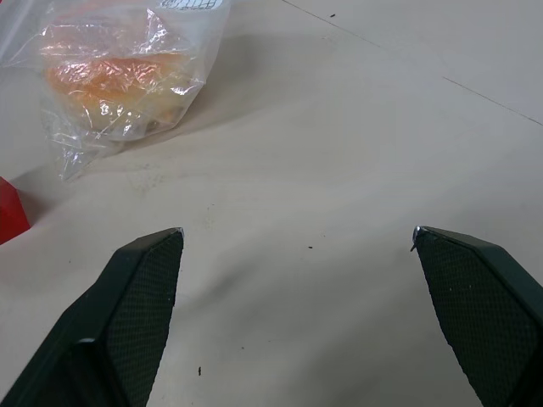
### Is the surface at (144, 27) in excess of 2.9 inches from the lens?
Yes

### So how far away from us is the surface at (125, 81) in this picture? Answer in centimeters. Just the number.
16.5

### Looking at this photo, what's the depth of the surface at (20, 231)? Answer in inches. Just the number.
5.8

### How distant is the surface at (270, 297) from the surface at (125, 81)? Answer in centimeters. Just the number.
12.6

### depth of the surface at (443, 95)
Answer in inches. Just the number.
6.9

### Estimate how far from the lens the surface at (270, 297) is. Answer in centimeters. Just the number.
11.9

